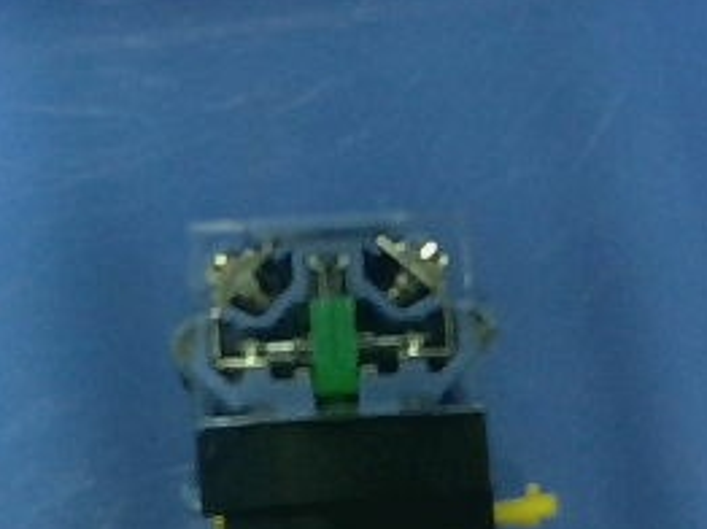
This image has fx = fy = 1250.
In the comparison between the spot at pixel (x=308, y=263) and the spot at pixel (x=128, y=12), the closer to the camera is the spot at pixel (x=308, y=263).
Straight-line distance, the spot at pixel (x=700, y=141) to the spot at pixel (x=128, y=12): 8.3 cm.
From the viewpoint of this photo, the spot at pixel (x=357, y=147) is 17.6 cm away.
From the lens, the spot at pixel (x=700, y=141) is about 17.9 cm away.
Along the camera's viewing axis, the spot at pixel (x=630, y=160) is 17.8 cm out.
In camera coordinates, the spot at pixel (x=292, y=93) has a depth of 17.7 cm.
distance from the spot at pixel (x=308, y=263) to the spot at pixel (x=541, y=508) is roughly 4.2 cm
The distance separating the spot at pixel (x=357, y=147) and the spot at pixel (x=630, y=160) is roughly 3.8 cm.
